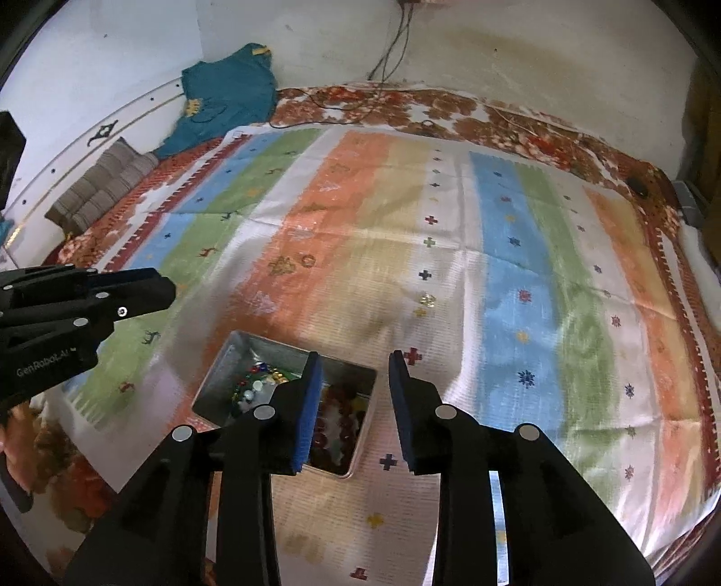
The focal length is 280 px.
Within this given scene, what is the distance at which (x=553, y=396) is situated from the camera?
24.5 centimetres

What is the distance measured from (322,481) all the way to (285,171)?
1.781ft

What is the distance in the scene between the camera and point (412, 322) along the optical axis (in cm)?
31.3

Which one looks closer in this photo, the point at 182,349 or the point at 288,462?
the point at 288,462

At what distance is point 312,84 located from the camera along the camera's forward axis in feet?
2.81

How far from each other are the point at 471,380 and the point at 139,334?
0.43 m

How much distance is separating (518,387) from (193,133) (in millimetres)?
1052

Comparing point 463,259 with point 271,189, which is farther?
point 271,189

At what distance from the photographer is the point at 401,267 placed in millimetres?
362

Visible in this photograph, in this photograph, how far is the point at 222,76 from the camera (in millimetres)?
741

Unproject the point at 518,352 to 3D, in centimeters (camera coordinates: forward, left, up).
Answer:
(28.3, -18.7, -6.8)

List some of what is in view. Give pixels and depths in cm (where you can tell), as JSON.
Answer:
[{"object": "red bead bracelet", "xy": [338, 424]}, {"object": "metal box", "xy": [235, 361], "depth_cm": 24.3}, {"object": "multicolour bead bracelet", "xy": [259, 374]}, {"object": "small ring", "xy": [309, 260]}]

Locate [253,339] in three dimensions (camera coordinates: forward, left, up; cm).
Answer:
(24.1, 9.8, -4.1)

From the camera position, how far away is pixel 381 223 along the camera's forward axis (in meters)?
0.41

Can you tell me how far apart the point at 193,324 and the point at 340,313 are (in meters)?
0.19

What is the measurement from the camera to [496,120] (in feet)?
2.17

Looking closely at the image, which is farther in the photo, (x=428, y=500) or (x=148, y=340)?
(x=148, y=340)

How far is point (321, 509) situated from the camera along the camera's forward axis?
0.19 metres
